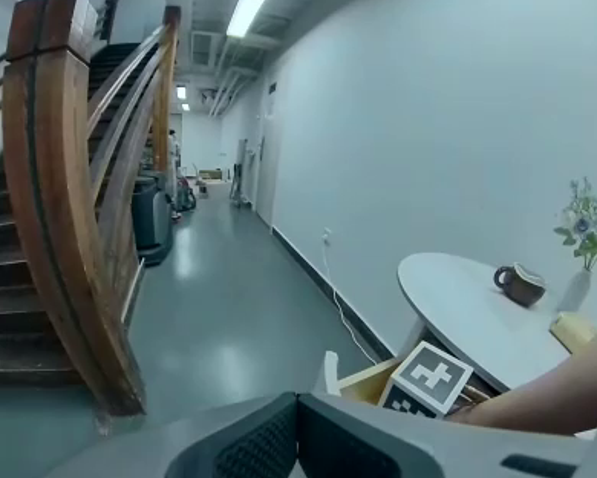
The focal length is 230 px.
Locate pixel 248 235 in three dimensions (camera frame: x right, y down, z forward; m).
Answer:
(-0.565, -0.051, 2.620)

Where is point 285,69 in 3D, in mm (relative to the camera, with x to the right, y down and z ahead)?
(-133, -1916, 2399)

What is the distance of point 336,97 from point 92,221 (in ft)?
5.305

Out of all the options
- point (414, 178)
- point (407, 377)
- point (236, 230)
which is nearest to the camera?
point (407, 377)

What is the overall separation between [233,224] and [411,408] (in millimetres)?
2913

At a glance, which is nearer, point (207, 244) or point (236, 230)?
point (207, 244)

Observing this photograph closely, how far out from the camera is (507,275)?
16.11 inches

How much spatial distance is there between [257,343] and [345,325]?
57.0 centimetres

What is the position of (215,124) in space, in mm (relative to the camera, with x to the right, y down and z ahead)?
(-1614, -2308, 4351)

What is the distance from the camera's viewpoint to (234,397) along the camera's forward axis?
80.4 centimetres

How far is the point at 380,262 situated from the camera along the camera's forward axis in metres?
1.180

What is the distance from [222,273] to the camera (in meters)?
1.751

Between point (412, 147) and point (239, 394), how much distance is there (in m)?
1.335

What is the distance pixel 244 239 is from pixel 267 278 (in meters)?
0.819

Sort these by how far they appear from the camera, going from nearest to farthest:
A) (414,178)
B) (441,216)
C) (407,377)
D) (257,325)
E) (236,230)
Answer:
(407,377) < (441,216) < (414,178) < (257,325) < (236,230)

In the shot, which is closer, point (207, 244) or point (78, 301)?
point (78, 301)

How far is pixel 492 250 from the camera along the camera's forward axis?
2.185ft

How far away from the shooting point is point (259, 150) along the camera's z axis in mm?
3253

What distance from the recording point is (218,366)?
93.8 cm

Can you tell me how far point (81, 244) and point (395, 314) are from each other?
124.0 cm

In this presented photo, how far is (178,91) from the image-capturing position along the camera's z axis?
153.16 inches

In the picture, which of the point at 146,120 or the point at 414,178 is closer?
the point at 414,178

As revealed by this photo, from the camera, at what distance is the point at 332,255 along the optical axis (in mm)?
1593
